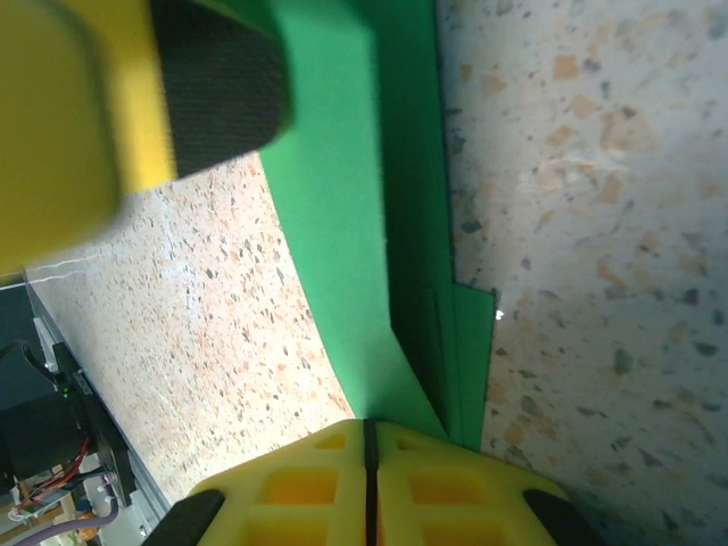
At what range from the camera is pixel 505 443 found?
71 millimetres

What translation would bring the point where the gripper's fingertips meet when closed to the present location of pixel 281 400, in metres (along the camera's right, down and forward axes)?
(-0.025, 0.000, 0.032)

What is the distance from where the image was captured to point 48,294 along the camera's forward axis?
465 millimetres

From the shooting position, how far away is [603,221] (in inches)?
2.03

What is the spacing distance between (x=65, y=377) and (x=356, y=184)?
1.588 ft

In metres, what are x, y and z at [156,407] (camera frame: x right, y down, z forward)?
(-0.112, 0.070, 0.237)

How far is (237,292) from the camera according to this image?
12.8 cm

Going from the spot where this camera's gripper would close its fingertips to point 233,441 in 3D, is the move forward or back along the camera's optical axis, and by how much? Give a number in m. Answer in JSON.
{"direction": "forward", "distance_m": 0.069}

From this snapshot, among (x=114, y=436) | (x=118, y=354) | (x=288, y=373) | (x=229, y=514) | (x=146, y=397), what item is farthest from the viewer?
(x=114, y=436)

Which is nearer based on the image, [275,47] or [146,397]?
[275,47]

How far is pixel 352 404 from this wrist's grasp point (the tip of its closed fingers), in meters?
0.009

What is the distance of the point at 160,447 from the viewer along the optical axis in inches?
10.01

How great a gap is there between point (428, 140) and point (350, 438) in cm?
5.2

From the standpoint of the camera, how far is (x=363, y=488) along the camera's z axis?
0.207 ft

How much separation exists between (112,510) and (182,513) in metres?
0.468

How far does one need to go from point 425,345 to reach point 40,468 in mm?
438

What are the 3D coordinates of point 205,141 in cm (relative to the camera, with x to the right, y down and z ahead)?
(-2.4, -2.0, 6.6)

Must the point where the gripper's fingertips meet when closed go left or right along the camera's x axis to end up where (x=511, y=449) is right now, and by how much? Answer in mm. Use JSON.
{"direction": "right", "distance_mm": 22}

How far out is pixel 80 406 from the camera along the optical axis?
0.389 metres

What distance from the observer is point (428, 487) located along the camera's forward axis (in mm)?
70

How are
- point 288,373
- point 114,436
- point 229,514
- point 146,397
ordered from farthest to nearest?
point 114,436 → point 146,397 → point 288,373 → point 229,514

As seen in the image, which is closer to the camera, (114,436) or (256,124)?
(256,124)

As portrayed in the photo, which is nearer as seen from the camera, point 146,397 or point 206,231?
point 206,231

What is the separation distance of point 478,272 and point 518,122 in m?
0.022

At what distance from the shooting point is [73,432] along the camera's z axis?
15.10 inches

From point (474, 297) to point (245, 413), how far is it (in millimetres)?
106

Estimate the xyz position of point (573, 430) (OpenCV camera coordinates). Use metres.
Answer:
(0.029, 0.021, 0.061)
